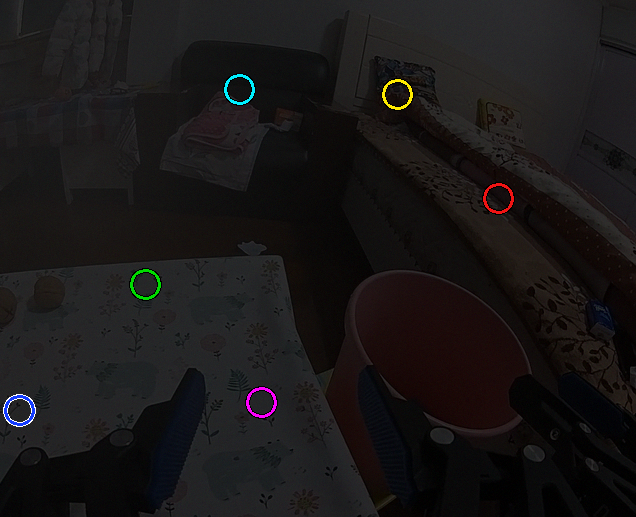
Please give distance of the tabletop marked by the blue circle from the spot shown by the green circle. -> Around 7.3 inches.
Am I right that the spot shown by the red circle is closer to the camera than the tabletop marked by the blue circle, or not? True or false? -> False.
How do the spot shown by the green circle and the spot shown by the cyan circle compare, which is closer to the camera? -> The spot shown by the green circle.
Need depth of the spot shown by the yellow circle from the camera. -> Around 59.8 inches.
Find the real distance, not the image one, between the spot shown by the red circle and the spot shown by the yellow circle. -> Around 35.5 inches.
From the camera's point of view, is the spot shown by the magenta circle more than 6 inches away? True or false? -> True.
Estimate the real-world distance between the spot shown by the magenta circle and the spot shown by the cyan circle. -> Around 65.1 inches.
